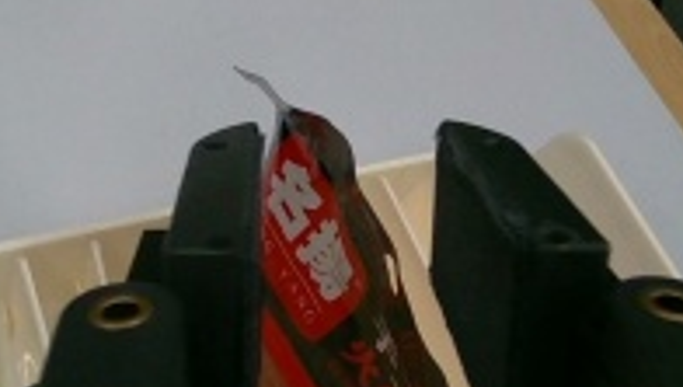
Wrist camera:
From the camera's viewpoint, is the red packet near (x=339, y=357) closer in than point (x=137, y=130)? Reply YES or NO.
YES
I'd like to know which is nearer the camera: point (x=527, y=92) or point (x=548, y=242).
Point (x=548, y=242)
Compare the depth of point (x=510, y=61) and point (x=601, y=273). Which is farther?
Point (x=510, y=61)
Does point (x=120, y=64) lie beyond 60 cm of the camera? Reply YES or NO.
NO
How far is the red packet near (x=339, y=357) located from point (x=294, y=385)?
2.0 cm
What is the Euclidean distance between point (x=548, y=242) and point (x=120, y=64)?
28.6 cm
